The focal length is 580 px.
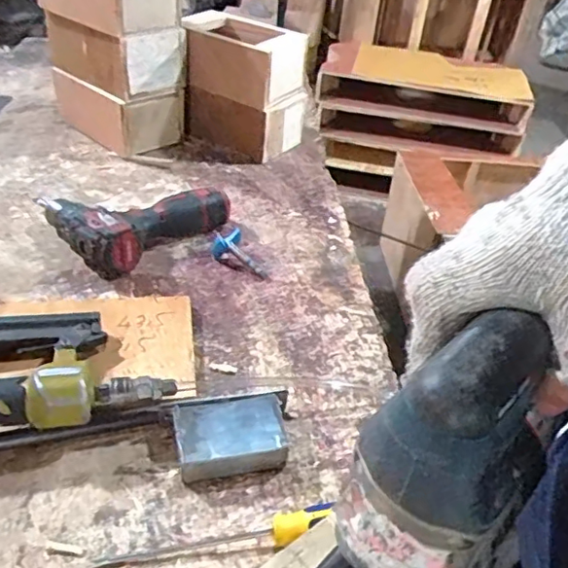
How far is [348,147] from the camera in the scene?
214.1 cm

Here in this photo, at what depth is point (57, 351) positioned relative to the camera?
0.505 metres

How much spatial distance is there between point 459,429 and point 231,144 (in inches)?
31.33

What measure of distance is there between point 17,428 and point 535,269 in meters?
0.429

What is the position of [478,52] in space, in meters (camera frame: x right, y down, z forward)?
(0.795, -0.950, 2.359)

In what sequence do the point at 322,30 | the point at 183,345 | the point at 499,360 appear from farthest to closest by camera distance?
the point at 322,30 → the point at 183,345 → the point at 499,360

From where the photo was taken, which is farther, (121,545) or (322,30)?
(322,30)

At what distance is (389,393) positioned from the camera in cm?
56.8

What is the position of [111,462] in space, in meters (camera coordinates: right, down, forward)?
(-0.143, 0.148, 0.477)

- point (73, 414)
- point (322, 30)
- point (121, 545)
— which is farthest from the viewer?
point (322, 30)

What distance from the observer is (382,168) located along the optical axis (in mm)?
2207

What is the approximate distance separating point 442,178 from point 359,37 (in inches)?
32.16

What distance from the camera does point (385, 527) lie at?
9.80 inches

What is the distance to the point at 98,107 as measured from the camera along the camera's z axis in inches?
34.74

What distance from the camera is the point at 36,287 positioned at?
637mm

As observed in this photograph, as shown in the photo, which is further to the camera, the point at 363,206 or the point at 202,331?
the point at 363,206

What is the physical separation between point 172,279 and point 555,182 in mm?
494

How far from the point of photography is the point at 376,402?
0.555 metres

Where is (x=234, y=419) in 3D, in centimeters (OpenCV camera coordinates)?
(-4.2, 11.5, 48.8)

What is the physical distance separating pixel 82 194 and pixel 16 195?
85mm

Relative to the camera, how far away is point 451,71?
2.201 metres

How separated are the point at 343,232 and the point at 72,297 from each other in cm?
36.0

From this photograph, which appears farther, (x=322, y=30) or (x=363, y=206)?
(x=322, y=30)
